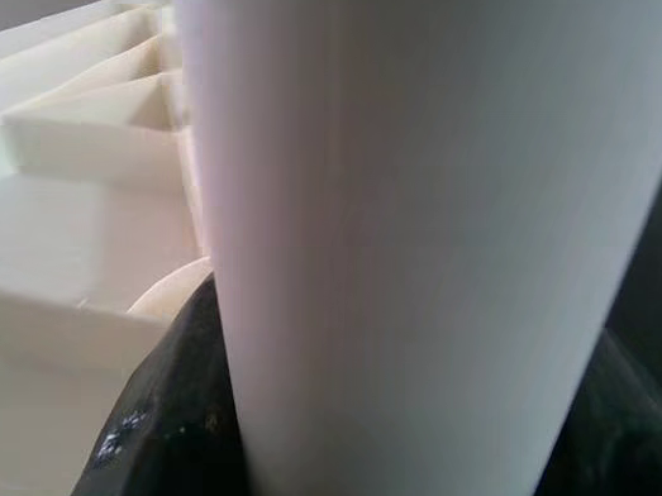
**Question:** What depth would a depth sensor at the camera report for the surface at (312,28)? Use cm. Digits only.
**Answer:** 4.4

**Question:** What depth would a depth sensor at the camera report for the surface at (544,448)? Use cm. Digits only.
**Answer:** 5.8

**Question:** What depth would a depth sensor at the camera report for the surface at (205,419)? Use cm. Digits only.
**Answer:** 5.8

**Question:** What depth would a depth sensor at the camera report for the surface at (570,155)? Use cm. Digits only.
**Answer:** 4.9

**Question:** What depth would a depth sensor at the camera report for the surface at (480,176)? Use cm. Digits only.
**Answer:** 4.8

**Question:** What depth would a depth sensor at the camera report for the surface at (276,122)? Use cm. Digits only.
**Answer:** 5.0

